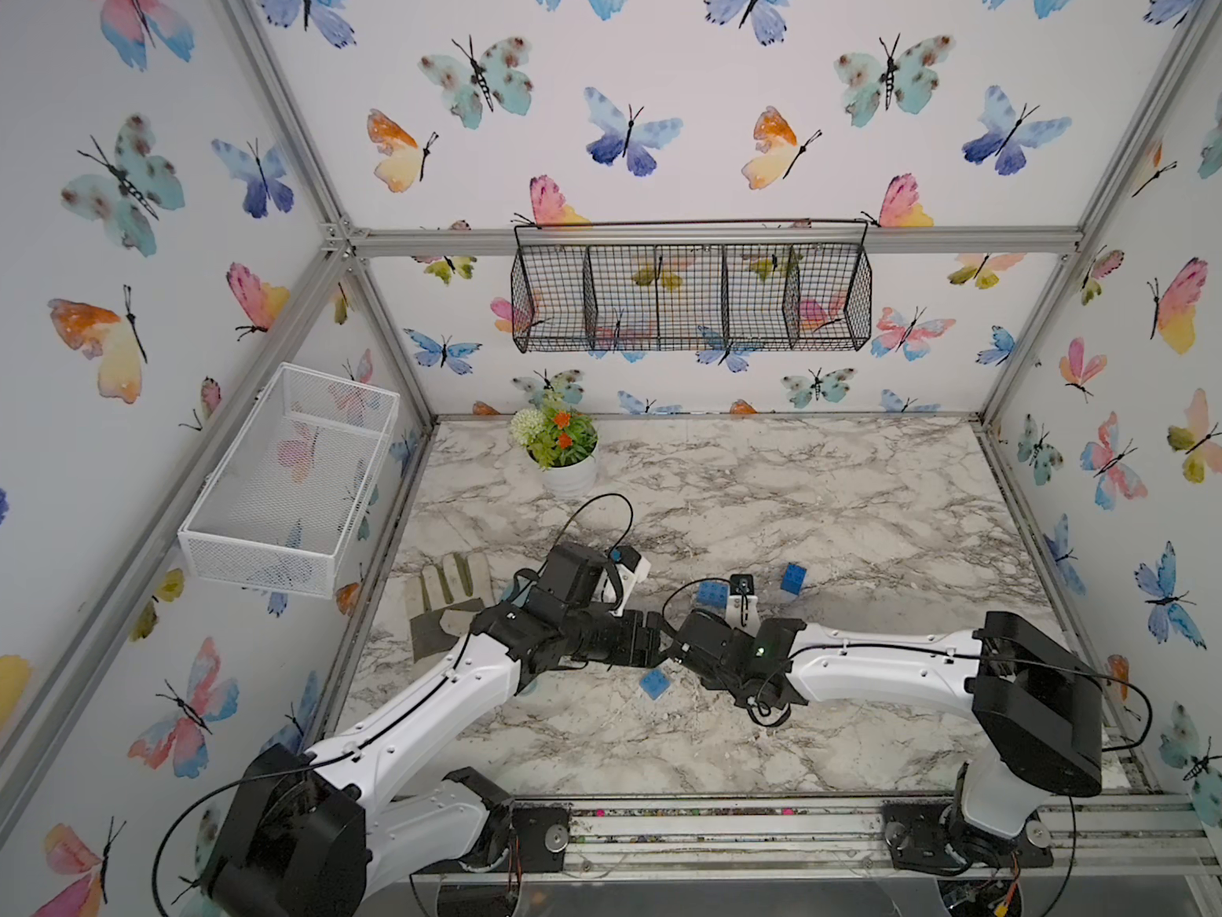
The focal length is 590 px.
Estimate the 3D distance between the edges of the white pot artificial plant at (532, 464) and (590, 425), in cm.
11.5
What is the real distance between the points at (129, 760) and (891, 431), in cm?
123.0
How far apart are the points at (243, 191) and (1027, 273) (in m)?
1.20
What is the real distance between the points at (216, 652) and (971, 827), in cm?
90.4
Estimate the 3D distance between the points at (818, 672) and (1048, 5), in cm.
85.7
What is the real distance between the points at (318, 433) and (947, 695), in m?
0.94
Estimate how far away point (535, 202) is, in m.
0.92
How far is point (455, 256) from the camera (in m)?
0.99
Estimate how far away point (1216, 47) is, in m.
0.74
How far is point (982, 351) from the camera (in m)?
1.15
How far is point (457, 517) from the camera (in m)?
1.08
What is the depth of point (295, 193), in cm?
86.5
